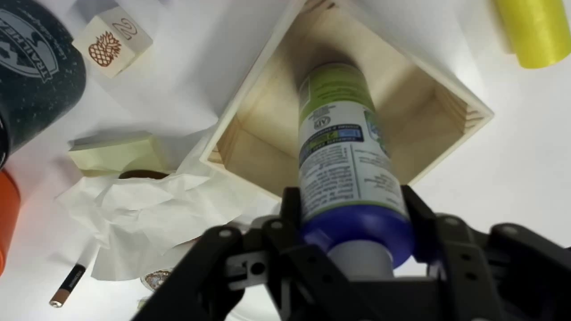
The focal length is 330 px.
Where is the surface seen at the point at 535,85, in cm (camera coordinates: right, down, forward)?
(17.6, -5.6, 23.3)

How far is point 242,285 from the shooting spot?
4.63 inches

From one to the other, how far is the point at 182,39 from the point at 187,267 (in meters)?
0.187

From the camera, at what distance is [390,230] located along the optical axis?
123mm

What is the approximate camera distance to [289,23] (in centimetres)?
16.0

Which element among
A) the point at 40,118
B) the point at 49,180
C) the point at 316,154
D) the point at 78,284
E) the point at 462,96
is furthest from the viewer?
the point at 78,284

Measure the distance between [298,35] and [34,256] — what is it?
1.347 feet

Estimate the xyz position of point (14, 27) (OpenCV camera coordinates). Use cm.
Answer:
(-16.7, -8.3, 20.0)

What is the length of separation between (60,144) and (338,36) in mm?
260

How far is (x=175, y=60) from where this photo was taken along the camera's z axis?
24.4 centimetres

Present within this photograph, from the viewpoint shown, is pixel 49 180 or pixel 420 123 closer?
pixel 420 123

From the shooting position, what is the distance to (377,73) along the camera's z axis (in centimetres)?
23.0

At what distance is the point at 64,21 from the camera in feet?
0.768

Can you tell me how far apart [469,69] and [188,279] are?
0.229 metres

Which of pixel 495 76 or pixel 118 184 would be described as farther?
pixel 118 184

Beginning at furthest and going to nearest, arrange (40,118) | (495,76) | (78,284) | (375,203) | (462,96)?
(78,284) → (495,76) → (40,118) → (462,96) → (375,203)

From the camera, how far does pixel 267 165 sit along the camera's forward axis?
0.845 feet

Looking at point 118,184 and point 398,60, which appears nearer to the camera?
point 398,60

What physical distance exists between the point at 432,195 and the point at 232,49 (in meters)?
0.215

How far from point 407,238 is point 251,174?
5.40 inches

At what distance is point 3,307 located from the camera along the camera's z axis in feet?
1.549

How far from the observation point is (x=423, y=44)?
0.726ft

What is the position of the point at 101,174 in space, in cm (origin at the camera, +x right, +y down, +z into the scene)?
(-17.1, 1.0, 30.0)
